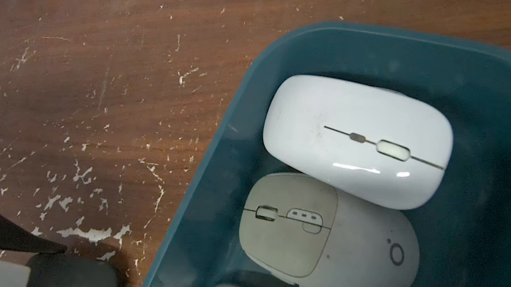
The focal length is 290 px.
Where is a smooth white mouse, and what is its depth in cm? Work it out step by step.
Position in the image: (359, 135)
Edge pixels: (270, 104), (444, 170)
Span in pixels = √((444 − 270)² + (170 − 104)²) = 186 px
Actual span ≈ 10.4 cm
Depth = focal length × actual span / span in pixels = 290 × 10.4 / 186 = 16.2 cm
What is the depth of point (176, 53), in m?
0.312
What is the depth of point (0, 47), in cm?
45.4
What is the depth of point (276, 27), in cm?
27.7
